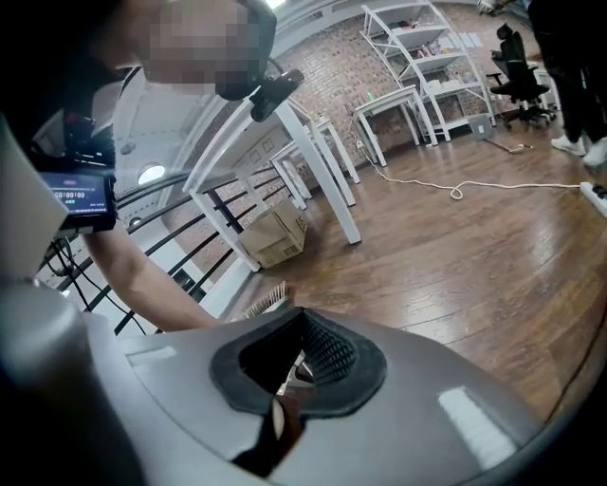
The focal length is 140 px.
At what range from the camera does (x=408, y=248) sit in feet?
1.455

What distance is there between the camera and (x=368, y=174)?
1.545m

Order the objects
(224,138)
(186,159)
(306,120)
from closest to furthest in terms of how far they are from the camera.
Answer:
(224,138), (306,120), (186,159)

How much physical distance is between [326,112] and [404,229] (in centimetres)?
213.2

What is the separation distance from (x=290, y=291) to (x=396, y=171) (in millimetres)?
1345

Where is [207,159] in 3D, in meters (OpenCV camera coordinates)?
(-0.498, -0.395, 0.584)

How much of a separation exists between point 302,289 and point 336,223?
521 millimetres

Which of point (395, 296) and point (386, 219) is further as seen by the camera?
point (386, 219)

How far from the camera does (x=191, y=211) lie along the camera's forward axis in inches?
134.96

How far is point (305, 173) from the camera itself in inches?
88.77

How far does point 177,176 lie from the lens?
802mm

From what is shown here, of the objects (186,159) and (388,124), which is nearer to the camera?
(388,124)

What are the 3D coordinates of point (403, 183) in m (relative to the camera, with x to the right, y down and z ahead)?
(0.687, -0.384, 0.855)

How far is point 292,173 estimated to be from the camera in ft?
6.830

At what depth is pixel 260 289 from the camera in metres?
0.766

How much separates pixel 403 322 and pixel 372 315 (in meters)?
0.085

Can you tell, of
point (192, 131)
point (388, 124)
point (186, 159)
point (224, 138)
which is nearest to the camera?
point (224, 138)

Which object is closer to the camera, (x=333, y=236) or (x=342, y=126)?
(x=333, y=236)

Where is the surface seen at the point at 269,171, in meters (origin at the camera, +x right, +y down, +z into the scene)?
(-0.643, -1.196, 2.377)

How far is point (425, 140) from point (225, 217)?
108.07 inches

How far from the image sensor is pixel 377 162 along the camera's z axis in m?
1.766

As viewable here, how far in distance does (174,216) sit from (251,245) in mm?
5148

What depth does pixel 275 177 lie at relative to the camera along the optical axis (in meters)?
2.040
